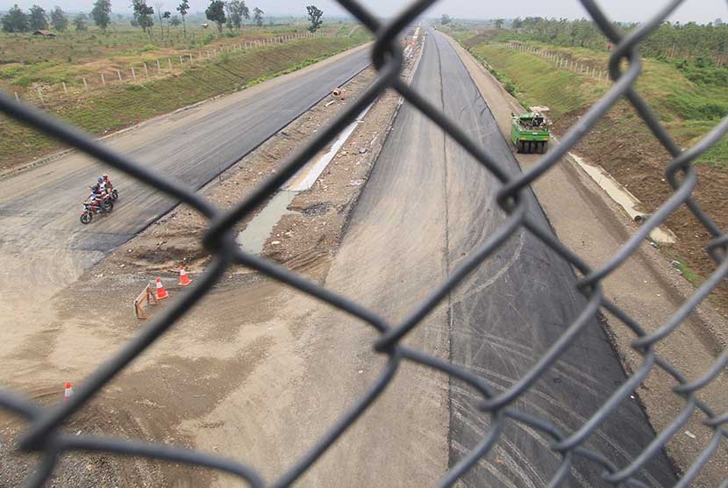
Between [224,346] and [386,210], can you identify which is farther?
[386,210]

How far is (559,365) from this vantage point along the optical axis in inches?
305

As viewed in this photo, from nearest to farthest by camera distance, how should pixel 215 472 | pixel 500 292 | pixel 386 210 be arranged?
1. pixel 215 472
2. pixel 500 292
3. pixel 386 210

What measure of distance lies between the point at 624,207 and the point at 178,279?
472 inches

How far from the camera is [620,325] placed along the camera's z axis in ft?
28.7

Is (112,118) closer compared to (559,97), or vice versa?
(112,118)

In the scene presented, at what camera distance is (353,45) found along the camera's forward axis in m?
62.9

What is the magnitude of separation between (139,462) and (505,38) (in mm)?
81056

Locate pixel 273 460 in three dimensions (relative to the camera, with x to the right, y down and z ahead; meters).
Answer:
(-1.13, 2.70, 6.28)

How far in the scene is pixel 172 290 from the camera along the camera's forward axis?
9.96 m

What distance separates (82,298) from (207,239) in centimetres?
1029

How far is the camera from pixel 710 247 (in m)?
1.54

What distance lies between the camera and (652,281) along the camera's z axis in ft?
33.6

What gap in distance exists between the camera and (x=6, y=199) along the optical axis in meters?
14.3

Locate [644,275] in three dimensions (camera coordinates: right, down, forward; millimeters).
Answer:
(5830, 648, 10453)

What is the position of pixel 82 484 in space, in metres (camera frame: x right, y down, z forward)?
(-3.22, 2.75, 5.75)

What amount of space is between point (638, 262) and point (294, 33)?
190 feet

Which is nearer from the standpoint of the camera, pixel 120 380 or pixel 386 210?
pixel 120 380

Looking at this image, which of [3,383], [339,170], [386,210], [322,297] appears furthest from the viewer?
[339,170]

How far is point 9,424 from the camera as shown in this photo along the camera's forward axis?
6.64 m

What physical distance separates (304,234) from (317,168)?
5.14 meters

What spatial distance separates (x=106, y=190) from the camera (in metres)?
13.1

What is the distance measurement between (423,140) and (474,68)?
2546 centimetres
